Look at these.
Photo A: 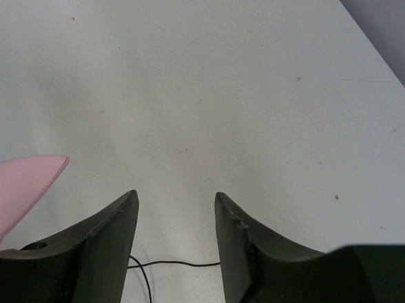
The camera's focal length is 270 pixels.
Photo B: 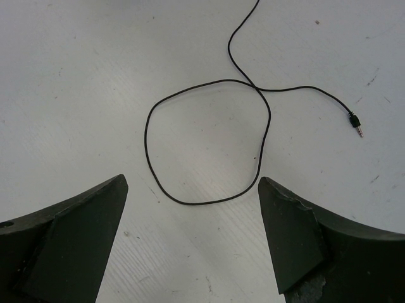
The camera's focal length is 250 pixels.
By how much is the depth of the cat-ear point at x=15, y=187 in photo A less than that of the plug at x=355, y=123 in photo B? 169 mm
